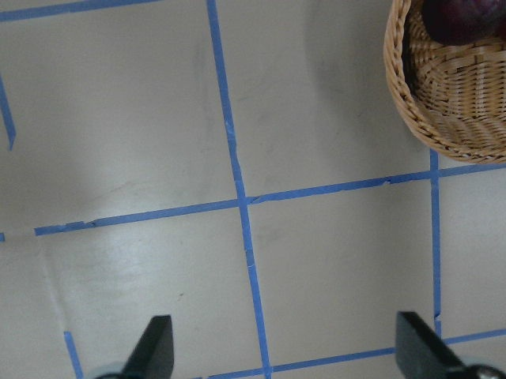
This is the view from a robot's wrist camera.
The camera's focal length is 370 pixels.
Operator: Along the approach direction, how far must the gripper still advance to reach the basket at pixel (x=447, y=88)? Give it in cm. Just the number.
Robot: 27.6
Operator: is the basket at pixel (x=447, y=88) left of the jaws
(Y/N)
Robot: N
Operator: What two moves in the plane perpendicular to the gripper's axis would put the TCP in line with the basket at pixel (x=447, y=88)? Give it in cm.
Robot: 20.6 right, 14.3 up
